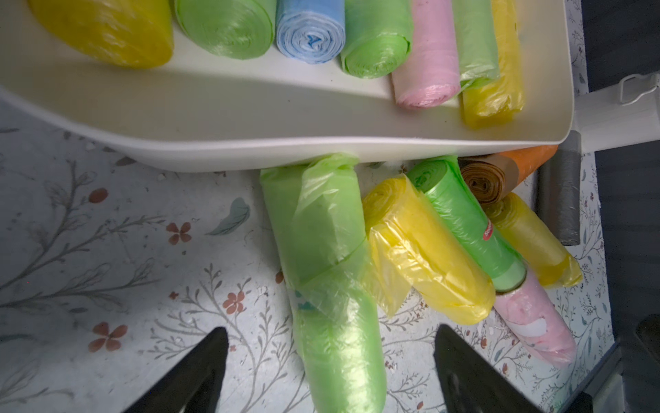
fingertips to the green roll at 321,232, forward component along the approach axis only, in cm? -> Something like 4.3 centimetres.
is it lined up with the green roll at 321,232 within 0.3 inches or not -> No
